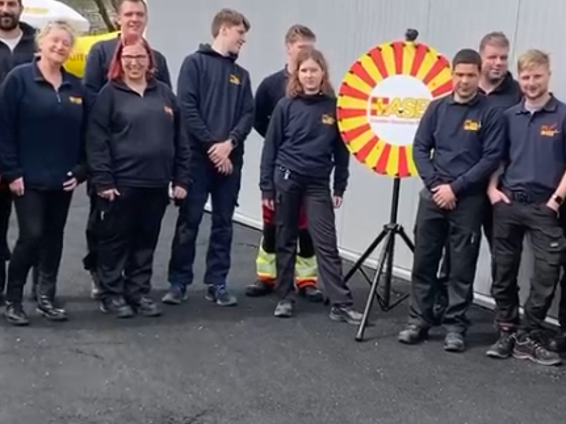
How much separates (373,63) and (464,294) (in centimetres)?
158

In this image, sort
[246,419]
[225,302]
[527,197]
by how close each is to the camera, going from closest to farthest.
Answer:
[246,419] → [527,197] → [225,302]

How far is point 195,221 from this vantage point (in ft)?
20.6

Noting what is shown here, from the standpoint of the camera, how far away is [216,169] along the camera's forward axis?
247 inches

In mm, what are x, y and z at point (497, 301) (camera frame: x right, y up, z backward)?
(1292, -541, -5434)

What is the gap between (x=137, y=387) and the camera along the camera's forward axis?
185 inches

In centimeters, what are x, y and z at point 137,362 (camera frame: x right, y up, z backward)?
(-79, -82, -508)

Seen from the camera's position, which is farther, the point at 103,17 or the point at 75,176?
the point at 103,17

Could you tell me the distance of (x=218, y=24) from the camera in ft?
20.5

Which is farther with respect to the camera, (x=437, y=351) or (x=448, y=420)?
(x=437, y=351)

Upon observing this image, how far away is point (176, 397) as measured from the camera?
460 cm

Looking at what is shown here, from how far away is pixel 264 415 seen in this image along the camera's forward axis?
14.4 ft

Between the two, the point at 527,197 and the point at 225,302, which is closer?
the point at 527,197

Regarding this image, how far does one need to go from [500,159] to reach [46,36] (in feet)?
9.17

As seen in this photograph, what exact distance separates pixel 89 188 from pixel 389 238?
197 cm

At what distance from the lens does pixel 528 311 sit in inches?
208

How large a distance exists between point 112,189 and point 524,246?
2.77 metres

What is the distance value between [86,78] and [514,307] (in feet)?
10.3

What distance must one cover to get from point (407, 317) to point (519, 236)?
119 centimetres

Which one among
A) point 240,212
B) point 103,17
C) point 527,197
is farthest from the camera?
point 103,17

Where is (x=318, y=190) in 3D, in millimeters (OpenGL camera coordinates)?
(237, 140, -6074)

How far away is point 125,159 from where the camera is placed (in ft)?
18.7

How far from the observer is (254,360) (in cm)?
520
